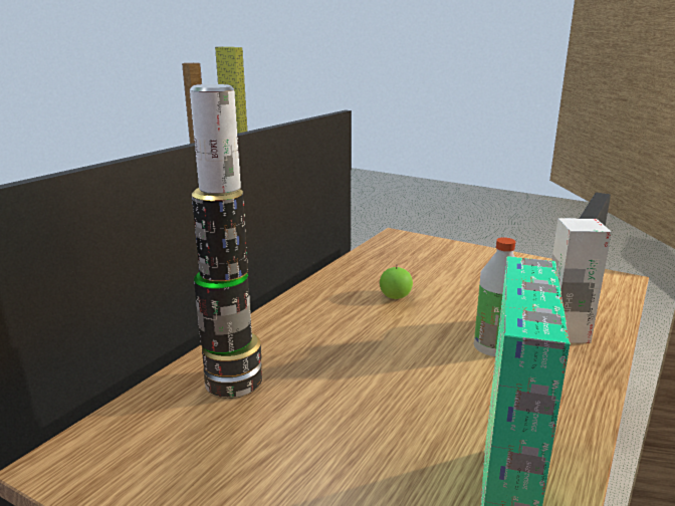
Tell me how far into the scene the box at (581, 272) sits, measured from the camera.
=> 928 millimeters
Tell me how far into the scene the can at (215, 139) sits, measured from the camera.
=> 715 millimeters
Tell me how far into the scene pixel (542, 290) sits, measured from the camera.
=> 546 millimeters
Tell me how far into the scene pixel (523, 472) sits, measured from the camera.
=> 509 millimeters
